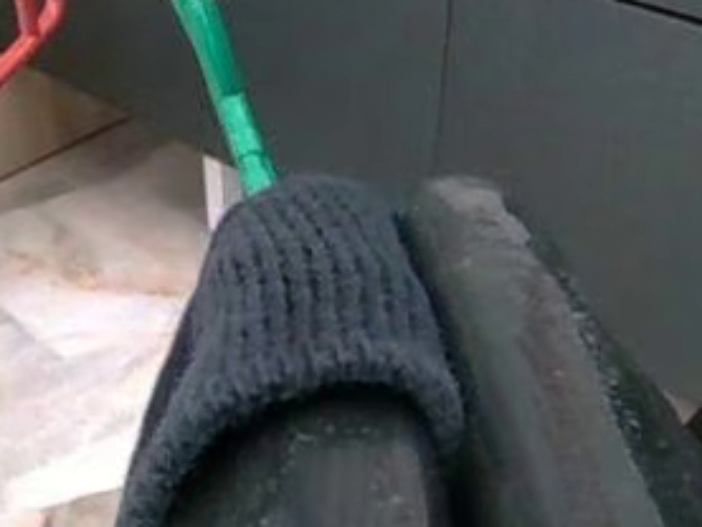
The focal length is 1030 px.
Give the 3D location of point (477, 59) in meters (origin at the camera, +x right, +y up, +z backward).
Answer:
(0.100, 0.164, -0.843)

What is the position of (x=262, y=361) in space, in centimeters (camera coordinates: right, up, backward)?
(-0.5, -0.6, -6.2)

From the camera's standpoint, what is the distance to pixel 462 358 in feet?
0.220

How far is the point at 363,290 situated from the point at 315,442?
12 millimetres

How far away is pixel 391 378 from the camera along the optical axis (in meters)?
0.062

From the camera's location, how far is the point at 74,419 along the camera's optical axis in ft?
3.617

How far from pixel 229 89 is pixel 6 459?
3.267 ft

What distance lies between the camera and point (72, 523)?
1.000 m

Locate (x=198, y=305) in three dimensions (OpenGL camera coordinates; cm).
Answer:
(-1.1, -0.3, -7.2)

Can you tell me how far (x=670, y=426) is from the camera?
0.066 metres

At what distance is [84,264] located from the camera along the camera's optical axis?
1.311 m

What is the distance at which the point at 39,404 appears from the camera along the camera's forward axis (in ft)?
3.680

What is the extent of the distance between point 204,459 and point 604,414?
0.079 feet

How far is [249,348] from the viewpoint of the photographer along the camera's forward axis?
0.063m

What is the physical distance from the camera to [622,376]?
0.067 m

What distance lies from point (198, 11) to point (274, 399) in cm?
10.3
